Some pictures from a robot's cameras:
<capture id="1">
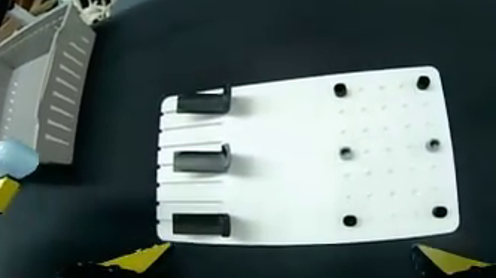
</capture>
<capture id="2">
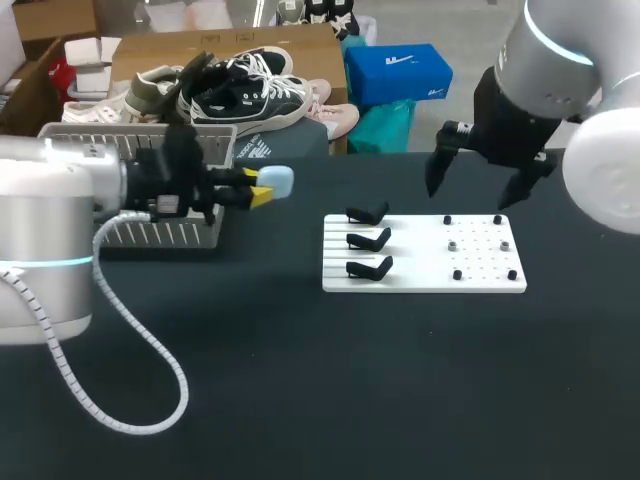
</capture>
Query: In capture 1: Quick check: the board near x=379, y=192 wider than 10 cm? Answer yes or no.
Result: yes
